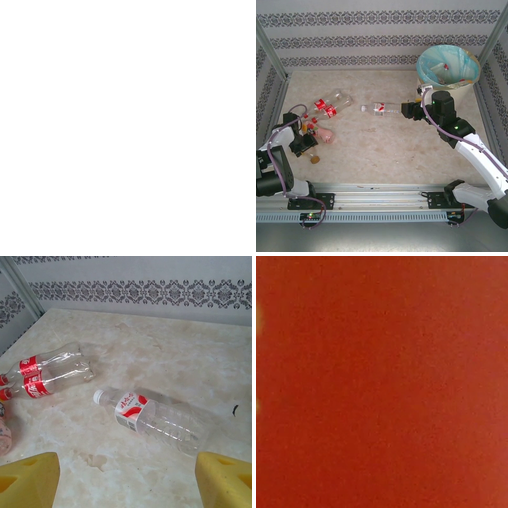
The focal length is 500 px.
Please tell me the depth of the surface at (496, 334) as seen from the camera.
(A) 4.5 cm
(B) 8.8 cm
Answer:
A
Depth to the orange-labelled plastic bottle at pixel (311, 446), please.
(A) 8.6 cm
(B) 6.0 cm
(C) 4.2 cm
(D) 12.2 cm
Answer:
C
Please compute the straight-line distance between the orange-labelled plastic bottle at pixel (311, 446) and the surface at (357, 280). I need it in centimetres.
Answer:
1.4 cm
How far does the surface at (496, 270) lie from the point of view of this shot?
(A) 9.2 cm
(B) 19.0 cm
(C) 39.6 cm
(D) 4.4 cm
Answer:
D
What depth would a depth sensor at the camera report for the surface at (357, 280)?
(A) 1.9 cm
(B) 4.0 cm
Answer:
B
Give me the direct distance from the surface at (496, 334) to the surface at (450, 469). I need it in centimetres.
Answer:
1.2 cm
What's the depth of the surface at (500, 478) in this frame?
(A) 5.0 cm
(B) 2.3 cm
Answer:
A
